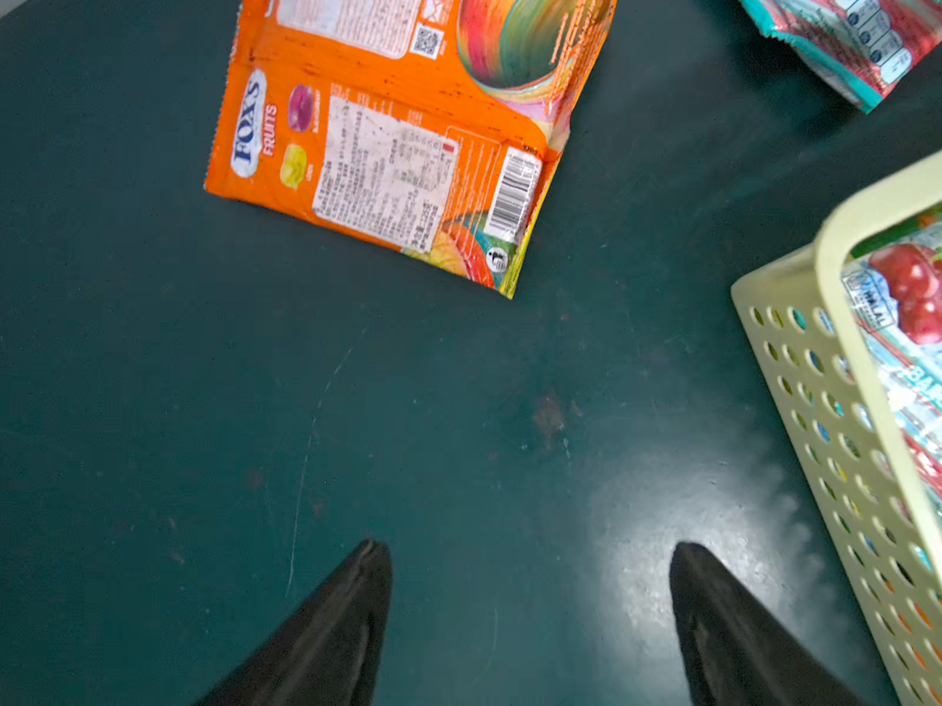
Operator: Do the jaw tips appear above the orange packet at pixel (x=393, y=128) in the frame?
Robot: No.
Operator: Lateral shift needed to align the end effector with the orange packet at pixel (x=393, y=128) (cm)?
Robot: It's 6.0 cm to the left.
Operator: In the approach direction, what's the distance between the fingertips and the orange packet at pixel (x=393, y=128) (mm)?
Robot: Around 132 mm to go.
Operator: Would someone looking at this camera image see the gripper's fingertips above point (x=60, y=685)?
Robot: Yes.
